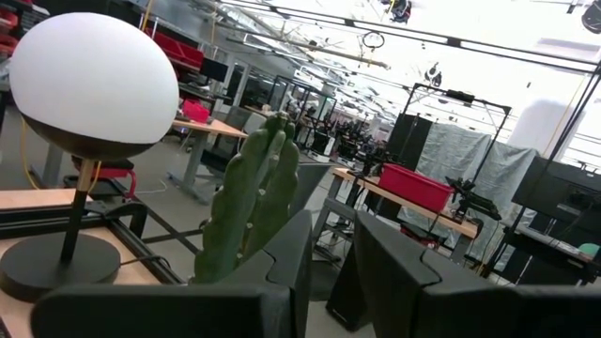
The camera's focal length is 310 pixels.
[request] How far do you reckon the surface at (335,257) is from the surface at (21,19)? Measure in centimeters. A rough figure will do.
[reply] 281 centimeters
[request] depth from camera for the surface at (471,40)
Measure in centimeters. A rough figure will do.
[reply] Depth: 314 centimeters.
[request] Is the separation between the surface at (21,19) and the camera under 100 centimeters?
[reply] No
